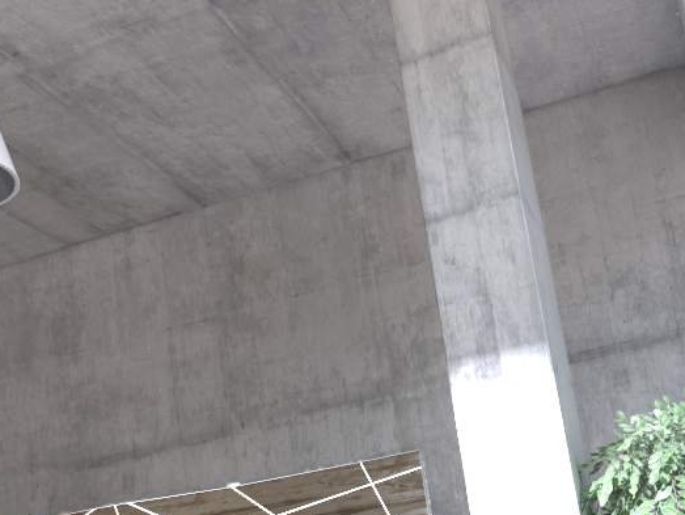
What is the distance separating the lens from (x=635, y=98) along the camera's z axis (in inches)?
326

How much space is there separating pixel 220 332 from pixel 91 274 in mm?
1346

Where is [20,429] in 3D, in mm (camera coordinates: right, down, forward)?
(-2644, 1401, 9255)

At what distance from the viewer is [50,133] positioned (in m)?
7.87

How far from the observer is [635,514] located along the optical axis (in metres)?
3.99

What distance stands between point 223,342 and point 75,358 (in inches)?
52.7

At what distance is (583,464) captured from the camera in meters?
4.43

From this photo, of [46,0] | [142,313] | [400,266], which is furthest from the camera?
[142,313]

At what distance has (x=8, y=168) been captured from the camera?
151 inches

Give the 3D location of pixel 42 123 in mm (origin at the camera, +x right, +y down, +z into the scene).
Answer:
(-1990, -873, 7748)

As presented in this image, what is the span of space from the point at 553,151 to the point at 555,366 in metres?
4.09

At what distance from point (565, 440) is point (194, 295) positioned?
204 inches

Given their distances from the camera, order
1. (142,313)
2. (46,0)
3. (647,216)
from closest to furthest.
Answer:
(46,0) → (647,216) → (142,313)

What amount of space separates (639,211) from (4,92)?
4.26 m

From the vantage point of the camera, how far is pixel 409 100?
4.98 metres

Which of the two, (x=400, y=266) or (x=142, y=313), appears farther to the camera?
(x=142, y=313)

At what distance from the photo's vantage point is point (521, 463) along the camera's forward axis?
433 cm

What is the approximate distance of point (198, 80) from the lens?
7527mm

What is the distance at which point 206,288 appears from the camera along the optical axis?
904cm

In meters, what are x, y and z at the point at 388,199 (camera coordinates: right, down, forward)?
(0.34, -0.42, 8.71)

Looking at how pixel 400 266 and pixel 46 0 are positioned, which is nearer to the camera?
pixel 46 0

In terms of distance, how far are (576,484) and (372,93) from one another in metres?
4.23

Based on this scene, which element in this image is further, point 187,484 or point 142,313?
point 142,313
